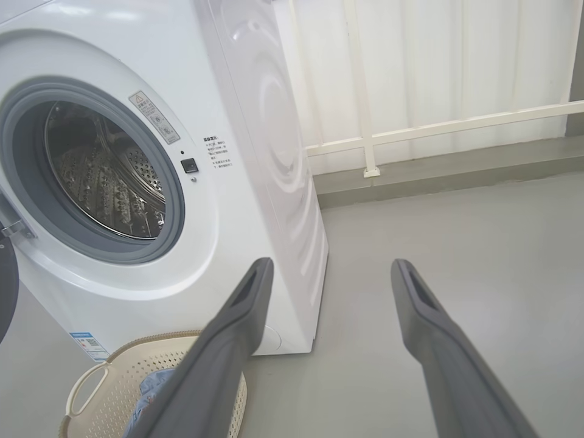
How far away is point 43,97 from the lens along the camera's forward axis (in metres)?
0.492

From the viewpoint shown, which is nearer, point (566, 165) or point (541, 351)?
point (541, 351)

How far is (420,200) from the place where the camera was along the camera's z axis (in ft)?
3.871

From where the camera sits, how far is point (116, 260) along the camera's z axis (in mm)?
626

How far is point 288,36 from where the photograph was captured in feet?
4.052

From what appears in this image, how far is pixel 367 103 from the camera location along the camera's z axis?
4.084 feet

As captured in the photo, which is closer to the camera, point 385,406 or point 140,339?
point 385,406

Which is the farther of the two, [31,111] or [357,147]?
[357,147]

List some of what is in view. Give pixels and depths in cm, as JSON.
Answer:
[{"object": "white railing", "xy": [482, 121], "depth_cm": 117.9}]

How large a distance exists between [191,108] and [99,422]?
597 millimetres

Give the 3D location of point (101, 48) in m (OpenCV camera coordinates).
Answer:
(-0.248, -0.221, 0.423)

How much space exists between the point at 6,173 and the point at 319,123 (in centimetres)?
108.1

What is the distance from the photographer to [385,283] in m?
0.806

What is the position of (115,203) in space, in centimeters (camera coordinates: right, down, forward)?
(-39.2, -3.3, 70.6)

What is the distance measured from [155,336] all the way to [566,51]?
161.6 cm

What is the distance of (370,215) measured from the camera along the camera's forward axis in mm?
1181

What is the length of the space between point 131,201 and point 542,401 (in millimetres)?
898

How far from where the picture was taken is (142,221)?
701 millimetres
